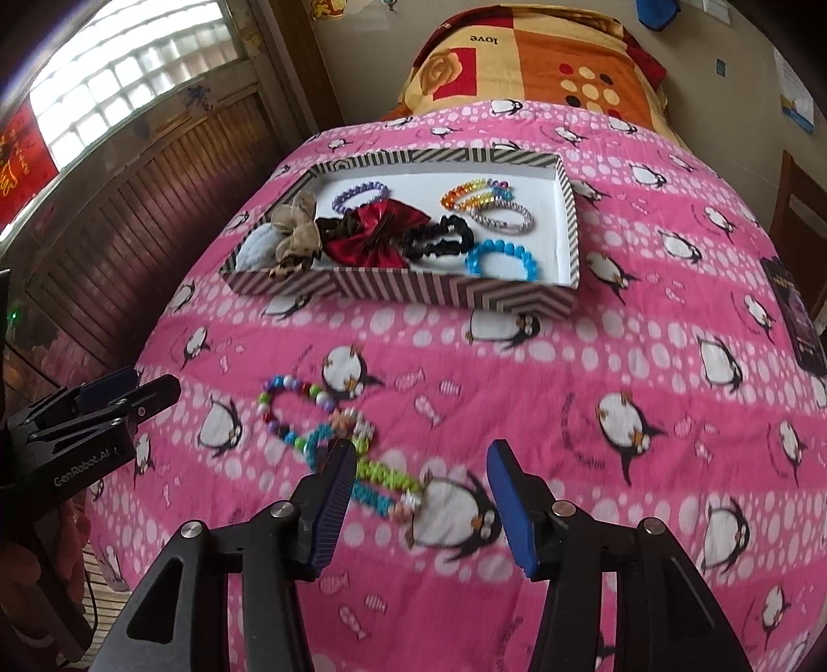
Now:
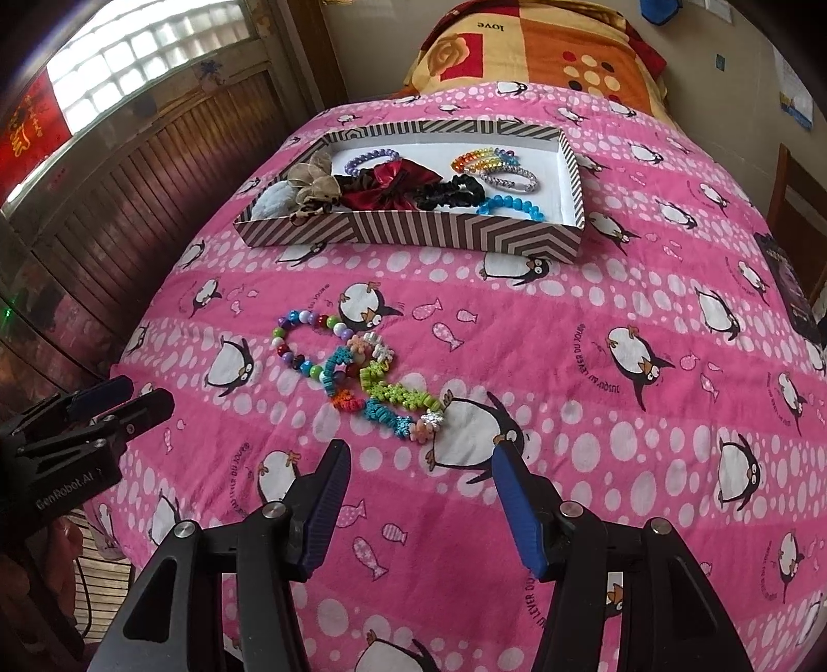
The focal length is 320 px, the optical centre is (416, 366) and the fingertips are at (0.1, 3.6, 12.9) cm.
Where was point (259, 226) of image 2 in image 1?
[243, 277]
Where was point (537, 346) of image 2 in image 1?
[521, 421]
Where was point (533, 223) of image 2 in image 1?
[522, 283]
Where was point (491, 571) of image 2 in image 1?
[465, 639]
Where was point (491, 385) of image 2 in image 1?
[472, 464]
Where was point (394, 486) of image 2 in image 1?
[375, 561]
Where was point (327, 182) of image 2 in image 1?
[307, 233]
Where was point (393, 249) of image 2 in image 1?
[377, 306]
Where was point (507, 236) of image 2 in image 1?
[495, 295]
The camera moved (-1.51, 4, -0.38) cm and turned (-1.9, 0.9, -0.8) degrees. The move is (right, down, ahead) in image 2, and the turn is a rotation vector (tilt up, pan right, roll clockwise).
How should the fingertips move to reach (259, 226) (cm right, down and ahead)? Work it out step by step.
Match in image 1: (243, 277)
Lens distortion: too large to triangulate
Estimated depth ≈ 26.2 cm
Right of the camera ≈ -15.2 cm
Down from the camera ≈ -13.6 cm
From the fingertips = (right, down, depth) - fingertips = (-15.2, -13.6, 26.2) - (0.1, 3.6, 12.9) = (-15.3, -17.2, 13.3) cm
Is that point where the fingertips would close? no
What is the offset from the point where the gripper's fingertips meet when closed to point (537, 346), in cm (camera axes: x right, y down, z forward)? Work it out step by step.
Match in image 1: (521, 421)
Lens distortion: too large to triangulate
Estimated depth ≈ 18.7 cm
Right of the camera ≈ 7.5 cm
Down from the camera ≈ -1.2 cm
From the fingertips = (right, down, depth) - fingertips = (7.5, -1.2, 18.7) - (0.1, 3.6, 12.9) = (7.4, -4.8, 5.8) cm
Is that point where the fingertips would close? no
